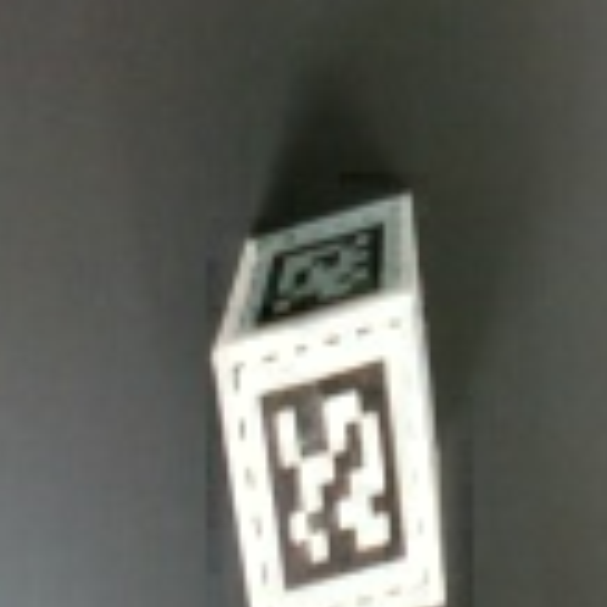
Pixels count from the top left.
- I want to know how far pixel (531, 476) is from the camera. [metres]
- roughly 0.165 m
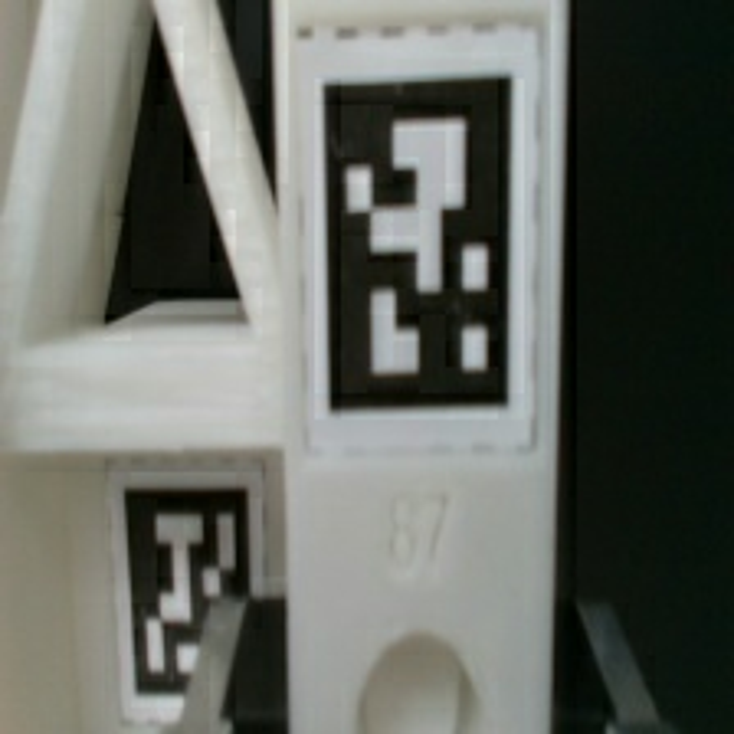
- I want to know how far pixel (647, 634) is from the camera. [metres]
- roughly 0.187 m
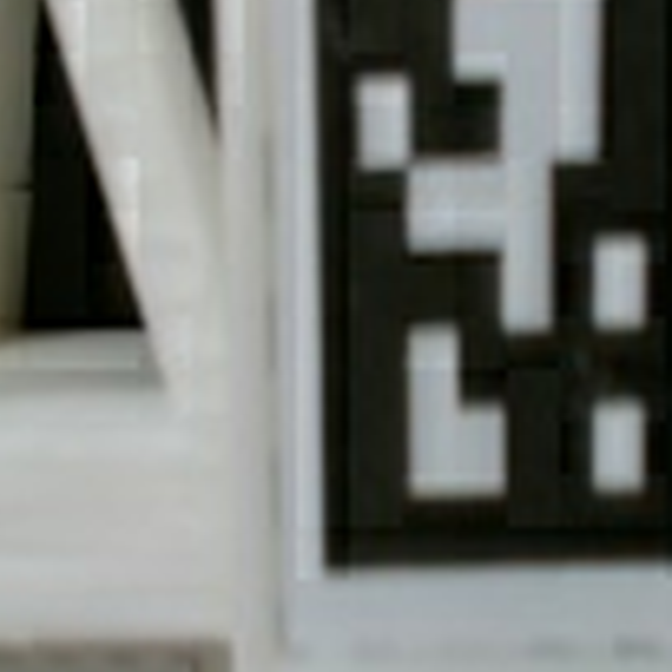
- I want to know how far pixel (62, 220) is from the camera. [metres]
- roughly 0.198 m
